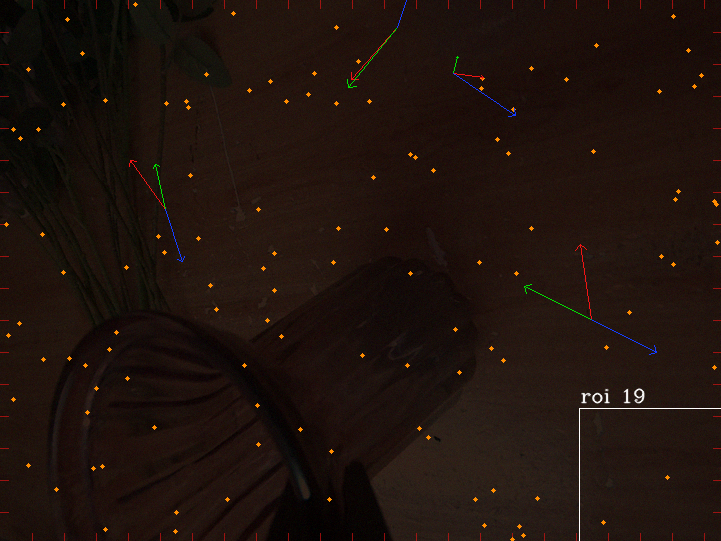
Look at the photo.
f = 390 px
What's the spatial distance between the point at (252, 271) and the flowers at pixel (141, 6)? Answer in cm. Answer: 22.0 centimetres
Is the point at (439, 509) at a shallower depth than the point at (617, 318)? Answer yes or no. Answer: no
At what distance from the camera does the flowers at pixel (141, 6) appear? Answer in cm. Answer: 29.3 centimetres
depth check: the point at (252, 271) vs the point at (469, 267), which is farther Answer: the point at (252, 271)
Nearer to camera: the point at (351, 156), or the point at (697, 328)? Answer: the point at (697, 328)
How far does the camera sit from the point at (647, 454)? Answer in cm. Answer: 24.3 centimetres
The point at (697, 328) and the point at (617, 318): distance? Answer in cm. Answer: 3.6 centimetres
